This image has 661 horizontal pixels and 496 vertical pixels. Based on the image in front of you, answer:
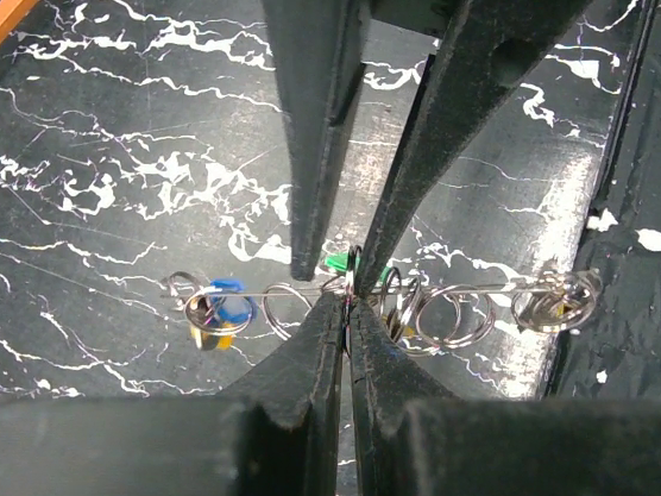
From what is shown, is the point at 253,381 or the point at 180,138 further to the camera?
the point at 180,138

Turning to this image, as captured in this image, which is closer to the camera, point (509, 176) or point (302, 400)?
point (302, 400)

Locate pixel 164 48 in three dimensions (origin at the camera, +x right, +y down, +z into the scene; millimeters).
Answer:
(-123, -148, 384)

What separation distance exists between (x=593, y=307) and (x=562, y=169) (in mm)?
89

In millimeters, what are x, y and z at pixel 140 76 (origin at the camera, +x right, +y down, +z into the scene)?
(-140, -127, 383)

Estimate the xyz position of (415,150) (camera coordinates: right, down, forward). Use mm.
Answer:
(18, -21, 108)

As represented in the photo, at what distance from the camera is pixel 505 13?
82mm

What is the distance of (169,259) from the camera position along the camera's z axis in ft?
1.162

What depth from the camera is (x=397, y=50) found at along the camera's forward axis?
353mm

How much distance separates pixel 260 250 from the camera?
13.56 inches

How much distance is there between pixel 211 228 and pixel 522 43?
0.291 meters

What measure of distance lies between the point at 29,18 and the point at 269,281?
291 millimetres

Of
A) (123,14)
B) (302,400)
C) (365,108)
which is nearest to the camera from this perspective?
(302,400)

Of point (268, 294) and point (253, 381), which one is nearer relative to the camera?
point (253, 381)

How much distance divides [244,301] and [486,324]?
155mm

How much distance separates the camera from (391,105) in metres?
0.347

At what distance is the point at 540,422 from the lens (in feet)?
0.104

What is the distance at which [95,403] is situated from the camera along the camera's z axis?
0.111 ft

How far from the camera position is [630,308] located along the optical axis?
30.3 cm

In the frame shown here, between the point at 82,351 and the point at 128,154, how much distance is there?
14.0 cm

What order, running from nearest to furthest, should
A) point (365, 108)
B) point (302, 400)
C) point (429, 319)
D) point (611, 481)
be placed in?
1. point (611, 481)
2. point (302, 400)
3. point (429, 319)
4. point (365, 108)

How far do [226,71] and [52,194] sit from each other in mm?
153

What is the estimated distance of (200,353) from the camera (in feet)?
1.113
